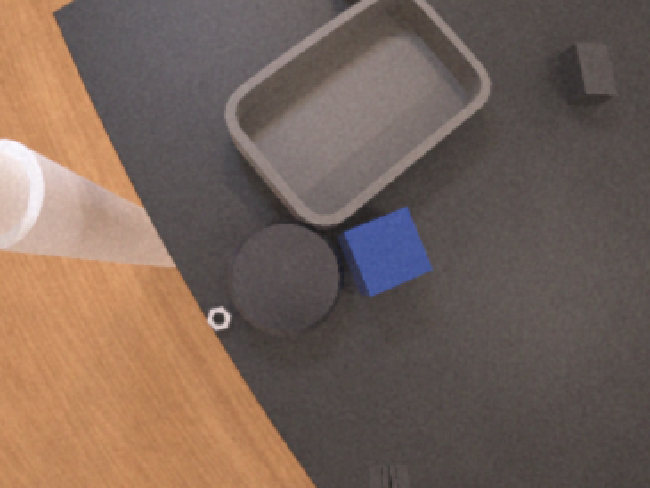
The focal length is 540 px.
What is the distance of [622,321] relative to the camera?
1.466 feet

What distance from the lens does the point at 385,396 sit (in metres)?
0.42

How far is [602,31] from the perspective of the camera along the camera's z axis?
18.27 inches

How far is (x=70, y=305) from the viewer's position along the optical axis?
1.12m

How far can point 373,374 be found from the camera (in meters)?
0.43

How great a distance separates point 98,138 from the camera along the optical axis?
1145 mm

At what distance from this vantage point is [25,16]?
1.15 metres

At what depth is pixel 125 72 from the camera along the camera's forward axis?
0.42m

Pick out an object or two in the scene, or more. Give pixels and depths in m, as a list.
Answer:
- block [385,253]: 0.383 m
- nut [212,314]: 0.410 m
- tray [355,104]: 0.435 m
